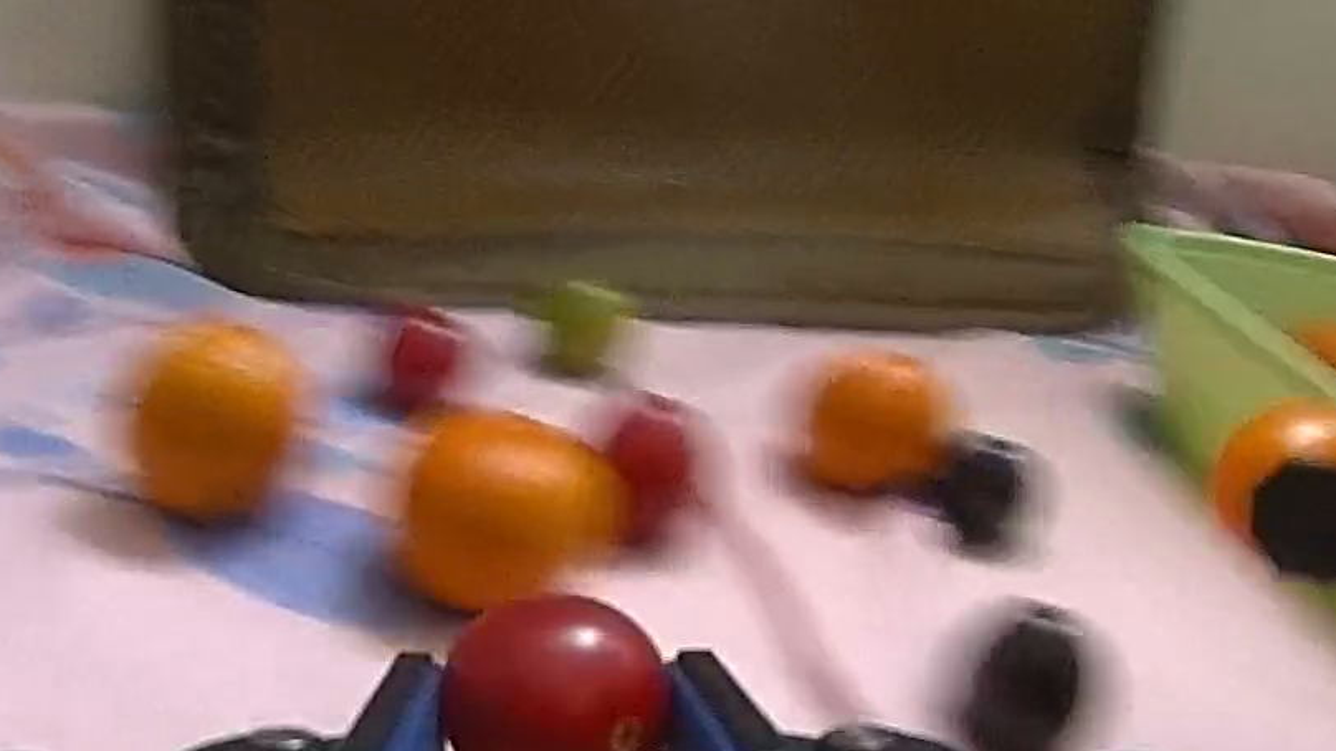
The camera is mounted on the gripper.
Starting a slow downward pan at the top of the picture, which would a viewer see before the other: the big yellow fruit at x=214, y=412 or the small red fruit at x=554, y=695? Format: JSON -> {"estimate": "the big yellow fruit"}
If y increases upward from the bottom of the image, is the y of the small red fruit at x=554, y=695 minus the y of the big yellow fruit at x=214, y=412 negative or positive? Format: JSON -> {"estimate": "negative"}
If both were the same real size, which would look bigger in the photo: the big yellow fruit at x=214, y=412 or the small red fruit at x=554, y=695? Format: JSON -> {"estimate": "the small red fruit"}
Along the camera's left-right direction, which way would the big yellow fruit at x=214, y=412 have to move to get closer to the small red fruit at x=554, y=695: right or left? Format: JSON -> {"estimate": "right"}
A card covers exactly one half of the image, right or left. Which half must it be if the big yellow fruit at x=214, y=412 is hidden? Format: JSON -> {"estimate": "left"}
